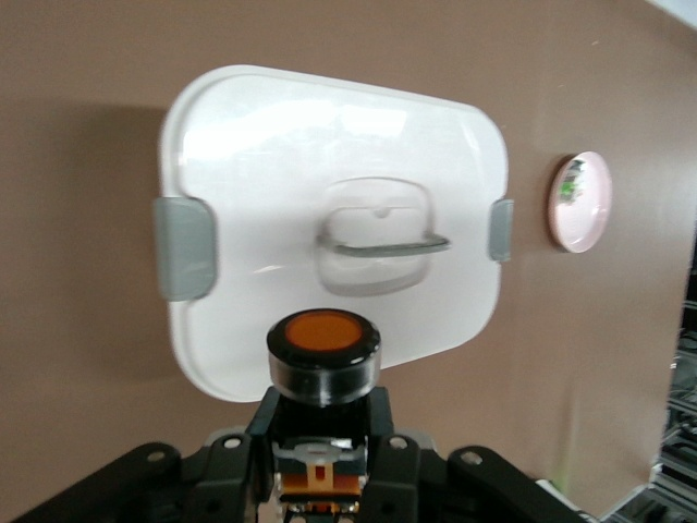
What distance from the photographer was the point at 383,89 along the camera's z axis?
13.16 inches

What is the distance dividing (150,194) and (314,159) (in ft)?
0.59

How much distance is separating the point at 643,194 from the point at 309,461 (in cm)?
107.7

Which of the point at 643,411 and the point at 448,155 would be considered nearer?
the point at 448,155

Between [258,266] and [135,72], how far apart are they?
223 millimetres

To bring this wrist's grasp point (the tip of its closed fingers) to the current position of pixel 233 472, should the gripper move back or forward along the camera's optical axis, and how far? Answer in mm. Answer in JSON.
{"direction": "back", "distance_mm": 63}

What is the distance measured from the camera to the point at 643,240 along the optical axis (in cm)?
97.5

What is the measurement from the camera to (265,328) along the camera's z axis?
0.30 metres

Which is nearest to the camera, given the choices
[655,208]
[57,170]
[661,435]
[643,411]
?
[57,170]

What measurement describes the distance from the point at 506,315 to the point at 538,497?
2.185 feet

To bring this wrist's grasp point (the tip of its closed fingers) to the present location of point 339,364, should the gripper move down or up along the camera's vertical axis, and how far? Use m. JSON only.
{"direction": "up", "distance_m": 0.034}

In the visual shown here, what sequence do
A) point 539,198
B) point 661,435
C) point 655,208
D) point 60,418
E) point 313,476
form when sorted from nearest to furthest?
1. point 313,476
2. point 60,418
3. point 539,198
4. point 655,208
5. point 661,435

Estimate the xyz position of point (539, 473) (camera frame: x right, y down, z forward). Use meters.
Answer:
(0.388, 0.429, 0.866)

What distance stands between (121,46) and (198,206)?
206mm

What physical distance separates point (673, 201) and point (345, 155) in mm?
1077

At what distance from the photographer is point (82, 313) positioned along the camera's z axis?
14.66 inches

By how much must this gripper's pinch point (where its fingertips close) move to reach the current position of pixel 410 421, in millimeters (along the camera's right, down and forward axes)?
(97, 168, 463)

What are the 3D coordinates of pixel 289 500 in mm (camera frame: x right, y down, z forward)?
(-19, 72, 129)

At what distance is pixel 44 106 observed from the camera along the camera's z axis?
13.23 inches

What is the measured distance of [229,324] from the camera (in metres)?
0.29

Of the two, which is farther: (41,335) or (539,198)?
(539,198)

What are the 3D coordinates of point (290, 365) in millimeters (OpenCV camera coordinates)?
(-18, 29, 123)

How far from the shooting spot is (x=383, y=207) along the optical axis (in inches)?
13.82

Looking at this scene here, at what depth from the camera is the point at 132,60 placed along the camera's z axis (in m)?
0.36

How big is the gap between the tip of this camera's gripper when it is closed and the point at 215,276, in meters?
0.15

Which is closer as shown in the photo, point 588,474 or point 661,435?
point 588,474

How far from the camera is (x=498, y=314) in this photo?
2.320ft
